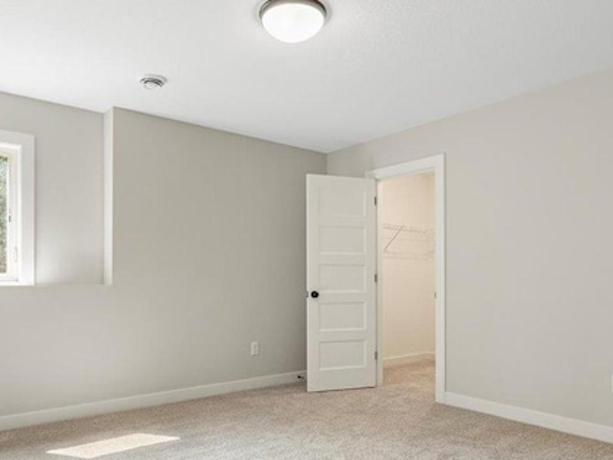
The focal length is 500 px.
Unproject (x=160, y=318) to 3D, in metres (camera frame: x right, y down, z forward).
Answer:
(-1.26, 0.77, 4.23)

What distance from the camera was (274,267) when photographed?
16.7 ft

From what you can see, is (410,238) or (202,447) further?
(410,238)

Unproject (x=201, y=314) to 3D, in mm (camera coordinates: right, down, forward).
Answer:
(-962, 771, 4486)

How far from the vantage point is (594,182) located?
349cm

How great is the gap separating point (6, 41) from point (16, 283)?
5.66 ft

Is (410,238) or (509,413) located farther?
(410,238)

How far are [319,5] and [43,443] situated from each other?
309cm

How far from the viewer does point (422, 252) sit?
655cm

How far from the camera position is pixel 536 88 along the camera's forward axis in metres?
3.81

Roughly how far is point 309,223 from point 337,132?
91 cm

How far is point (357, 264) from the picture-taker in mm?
4897

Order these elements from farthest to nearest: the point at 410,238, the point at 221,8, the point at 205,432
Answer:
the point at 410,238 → the point at 205,432 → the point at 221,8

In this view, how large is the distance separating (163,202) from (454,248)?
2.52 m

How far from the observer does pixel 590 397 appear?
336 cm

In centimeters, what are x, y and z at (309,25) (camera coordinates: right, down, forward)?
(1, -103, 266)

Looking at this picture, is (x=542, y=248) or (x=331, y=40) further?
(x=542, y=248)

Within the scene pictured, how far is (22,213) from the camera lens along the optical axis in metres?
3.74

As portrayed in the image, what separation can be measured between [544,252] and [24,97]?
4047 millimetres

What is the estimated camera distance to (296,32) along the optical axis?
8.77 feet

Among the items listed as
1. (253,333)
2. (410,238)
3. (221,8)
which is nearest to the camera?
(221,8)

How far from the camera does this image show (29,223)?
3758mm

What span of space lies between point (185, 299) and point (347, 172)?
2.17 m
